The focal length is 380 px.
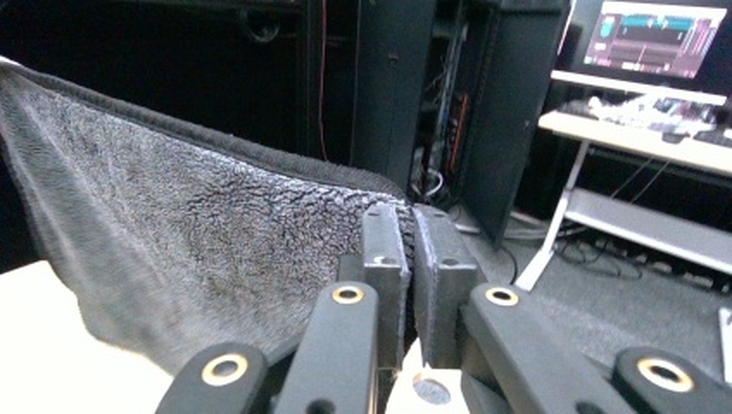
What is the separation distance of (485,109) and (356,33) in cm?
76.3

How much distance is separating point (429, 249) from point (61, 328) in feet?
1.756

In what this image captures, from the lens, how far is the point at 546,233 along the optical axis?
209.4cm

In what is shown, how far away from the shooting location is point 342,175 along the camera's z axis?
0.386 ft

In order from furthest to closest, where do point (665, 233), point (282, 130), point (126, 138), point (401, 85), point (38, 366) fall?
point (665, 233), point (401, 85), point (282, 130), point (38, 366), point (126, 138)

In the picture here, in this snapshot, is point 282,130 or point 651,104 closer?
point 282,130

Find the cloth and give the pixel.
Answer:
(173, 242)

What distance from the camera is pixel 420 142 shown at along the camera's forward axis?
5.708 feet

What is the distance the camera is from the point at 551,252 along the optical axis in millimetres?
1940

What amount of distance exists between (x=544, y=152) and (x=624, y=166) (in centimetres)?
36.7

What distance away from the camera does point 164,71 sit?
3.005 feet

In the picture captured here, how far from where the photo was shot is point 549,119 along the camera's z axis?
62.03 inches

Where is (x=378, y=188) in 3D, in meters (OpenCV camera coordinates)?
(0.004, -0.005, 0.113)

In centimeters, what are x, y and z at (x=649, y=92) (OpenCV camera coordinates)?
(120.1, -48.3, 157.1)

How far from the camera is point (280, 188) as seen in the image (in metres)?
0.119

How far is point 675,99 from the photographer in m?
1.537

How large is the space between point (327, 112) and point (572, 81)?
1120 millimetres

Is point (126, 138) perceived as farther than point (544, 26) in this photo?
No
